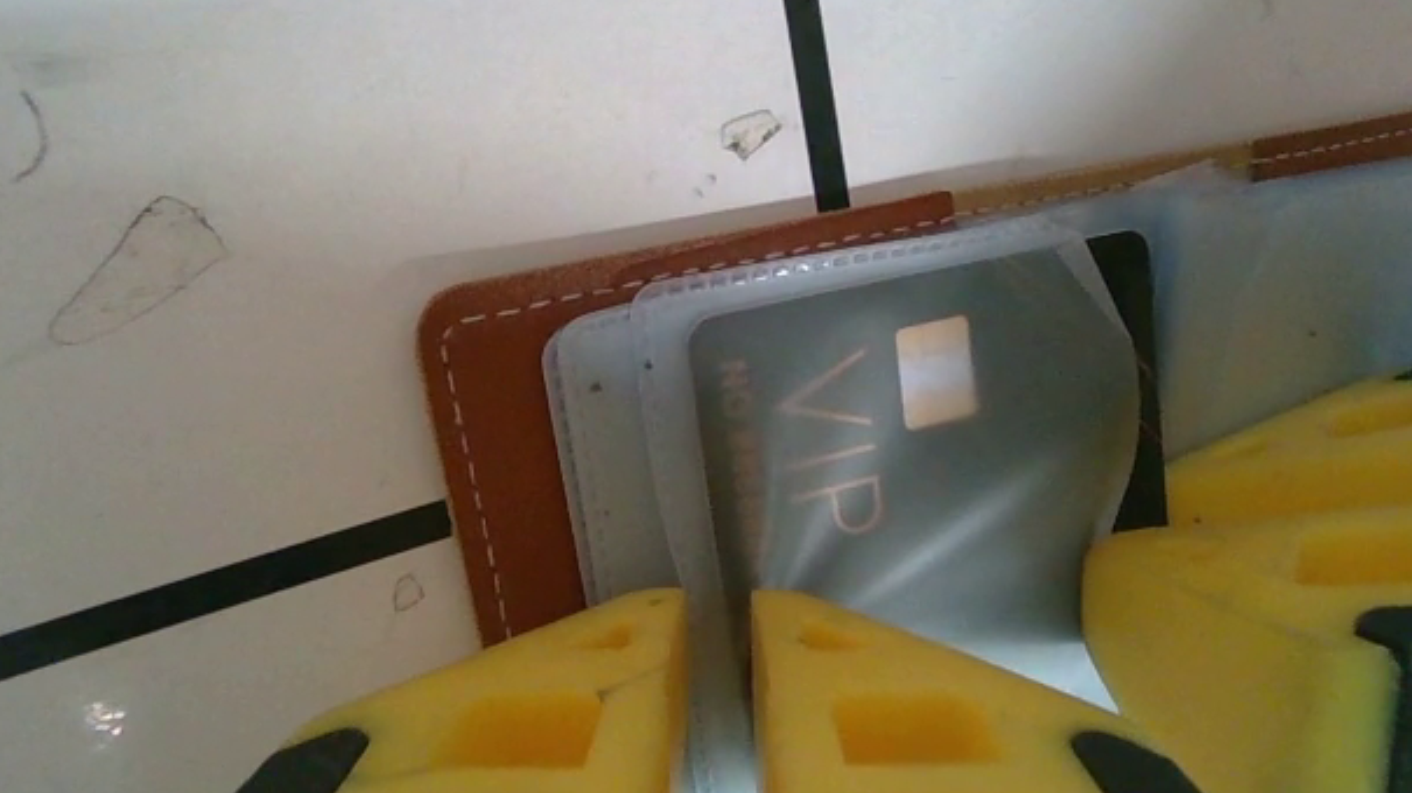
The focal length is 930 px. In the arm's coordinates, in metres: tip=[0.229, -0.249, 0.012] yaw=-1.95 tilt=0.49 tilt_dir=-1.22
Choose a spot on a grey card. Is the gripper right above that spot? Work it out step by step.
Grey card: at (941, 455)
Where the gripper would land: (716, 632)
Error right in the picture ≈ 0.025 m
Error up in the picture ≈ 0.016 m
Picture right, in the arm's axes = (cos(yaw), sin(yaw)) = (cos(-1.95), sin(-1.95)) = (-0.370, -0.929)
Picture up, in the arm's axes = (-sin(yaw), cos(yaw)) = (0.929, -0.370)
Move = error right * picture right + error up * picture up = 0.025 * (-0.370, -0.929) + 0.016 * (0.929, -0.370) = (0.006, -0.029) m
Goal = tip + move = (0.229, -0.249) + (0.006, -0.029) = (0.235, -0.278) m
Length of the move = sqrt(0.006^2 + (-0.029)^2) = 0.030 m
Lined up (within 0.02 m)? 0.030 >= 0.02, so no
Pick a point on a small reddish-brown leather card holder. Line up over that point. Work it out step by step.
Small reddish-brown leather card holder: at (493, 455)
Where the gripper would land: (716, 632)
Error right in the picture ≈ -0.021 m
Error up in the picture ≈ 0.020 m
Picture right, in the arm's axes = (cos(yaw), sin(yaw)) = (cos(-1.95), sin(-1.95)) = (-0.370, -0.929)
Picture up, in the arm's axes = (-sin(yaw), cos(yaw)) = (0.929, -0.370)
Move = error right * picture right + error up * picture up = -0.021 * (-0.370, -0.929) + 0.020 * (0.929, -0.370) = (0.026, 0.012) m
Goal = tip + move = (0.229, -0.249) + (0.026, 0.012) = (0.255, -0.237) m
Length of the move = sqrt(0.026^2 + 0.012^2) = 0.029 m
Lined up already (within 0.02 m)? 0.029 >= 0.02, so no
